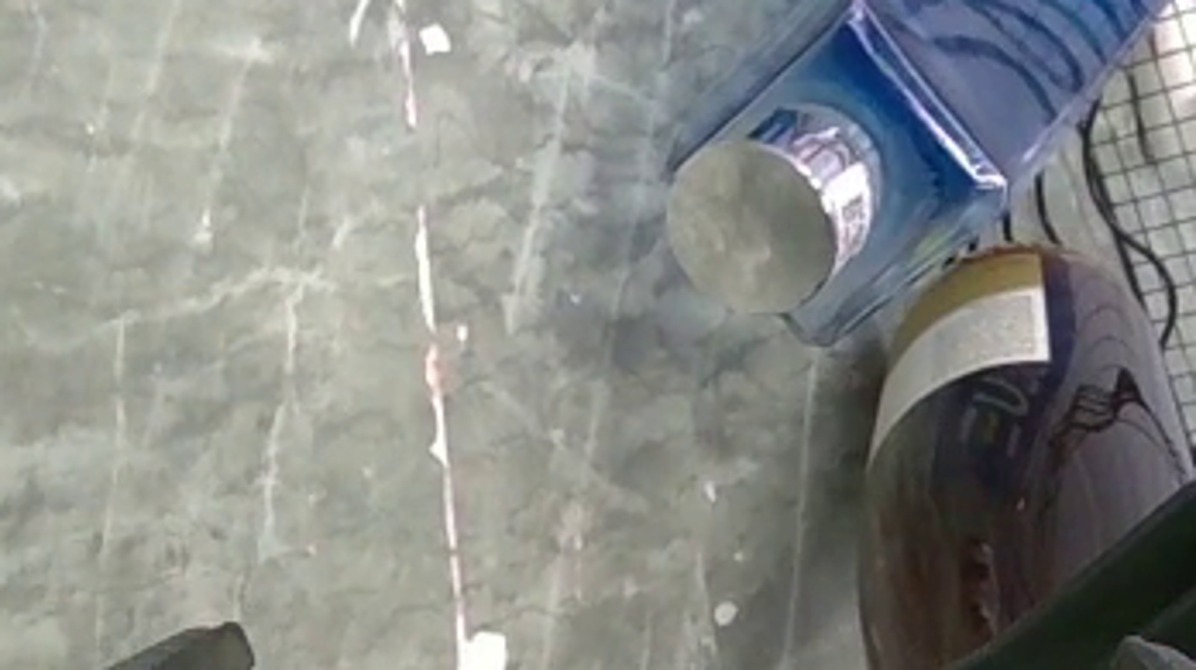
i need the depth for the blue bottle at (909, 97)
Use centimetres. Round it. 29 centimetres
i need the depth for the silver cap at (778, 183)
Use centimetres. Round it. 27 centimetres
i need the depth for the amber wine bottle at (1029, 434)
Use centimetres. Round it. 28 centimetres
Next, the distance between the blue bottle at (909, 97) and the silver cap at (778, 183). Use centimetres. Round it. 4 centimetres
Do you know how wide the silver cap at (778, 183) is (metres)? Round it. 0.04 metres
